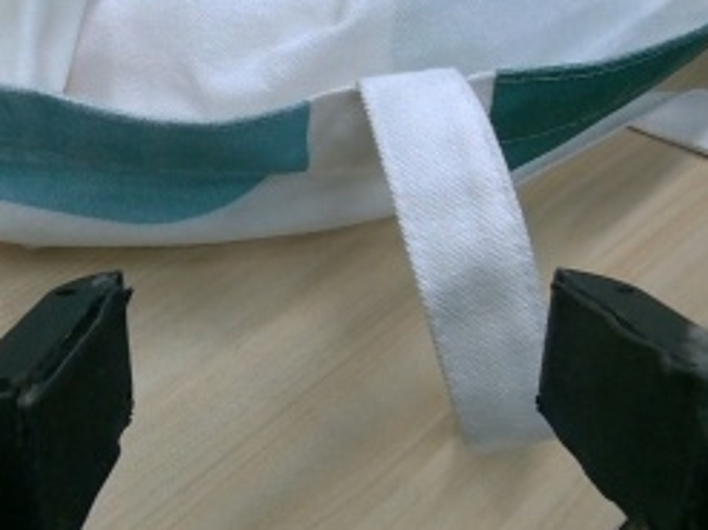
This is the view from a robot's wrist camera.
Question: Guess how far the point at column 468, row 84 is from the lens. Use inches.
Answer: 5.8 inches

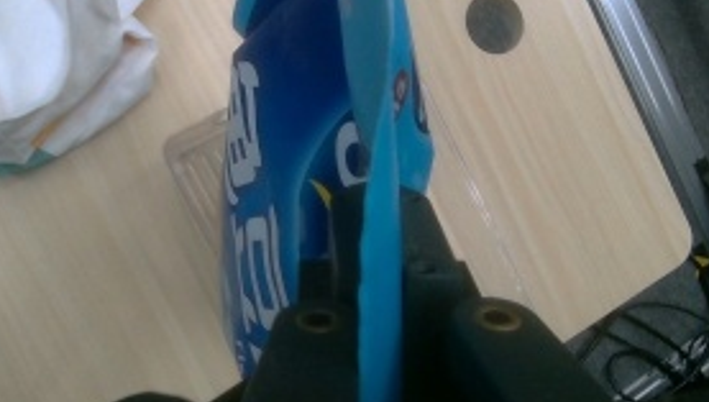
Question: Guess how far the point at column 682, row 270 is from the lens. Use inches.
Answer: 46.7 inches

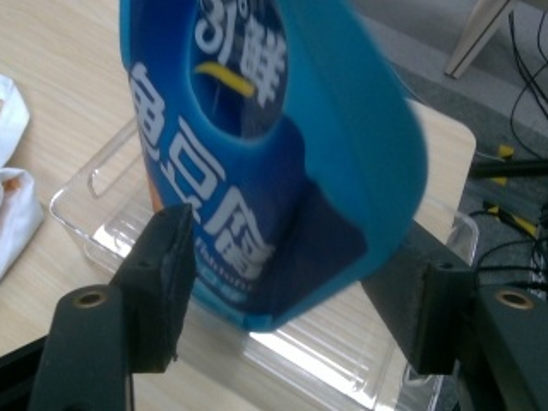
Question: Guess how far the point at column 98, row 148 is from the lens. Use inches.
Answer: 13.2 inches

